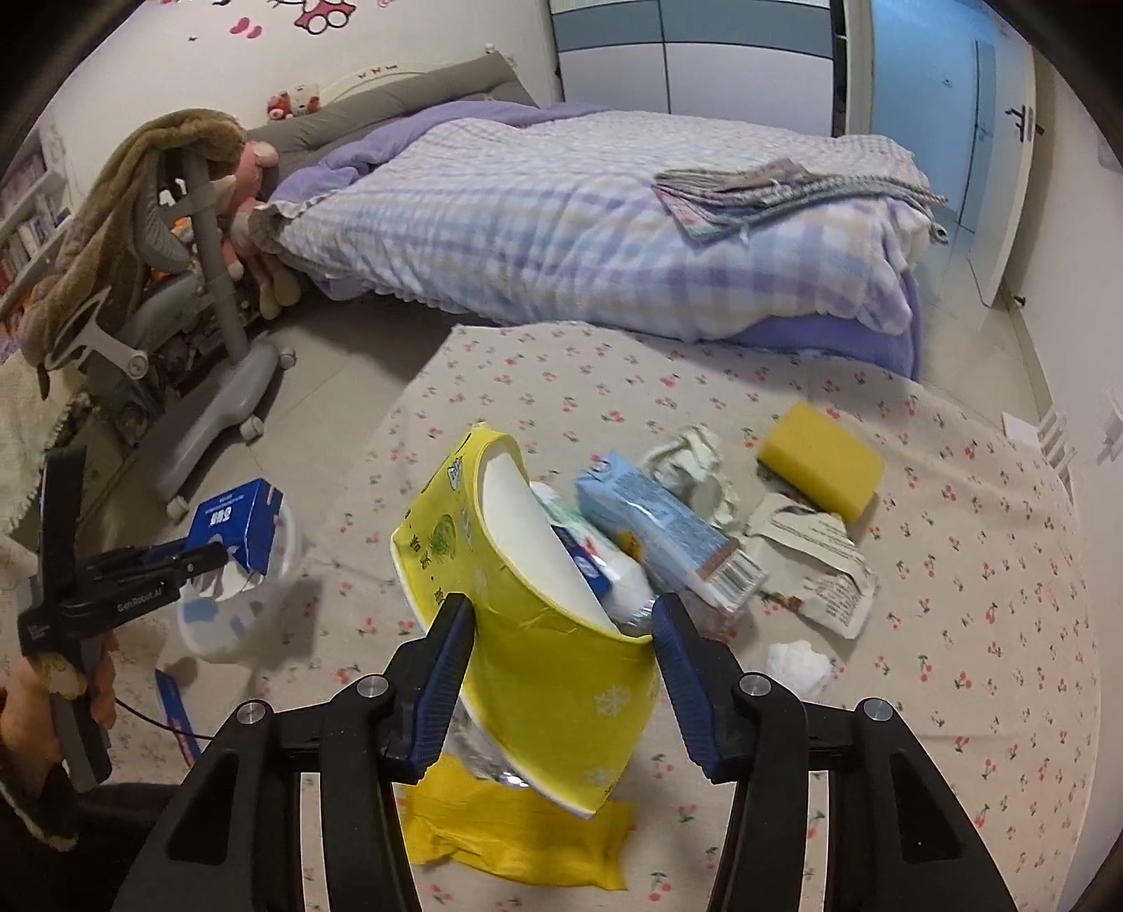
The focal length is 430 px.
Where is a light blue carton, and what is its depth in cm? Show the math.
Location: (660, 534)
Endpoints: (643, 564), (687, 507)
Size in the image = sqrt((687 - 643)^2 + (564 - 507)^2) = 72 px
Actual size ≈ 4.0 cm
Distance = focal length * actual size / size in the image = 430 * 4.0 / 72 = 23.9 cm
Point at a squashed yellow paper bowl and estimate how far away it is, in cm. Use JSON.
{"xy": [548, 660], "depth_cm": 11.2}
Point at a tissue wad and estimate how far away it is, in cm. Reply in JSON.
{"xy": [797, 664], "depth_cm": 19.8}
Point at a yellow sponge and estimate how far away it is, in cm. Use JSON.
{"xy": [822, 464], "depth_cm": 25.6}
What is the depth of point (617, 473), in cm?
24.9
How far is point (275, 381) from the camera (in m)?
1.078
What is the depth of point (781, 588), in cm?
24.1
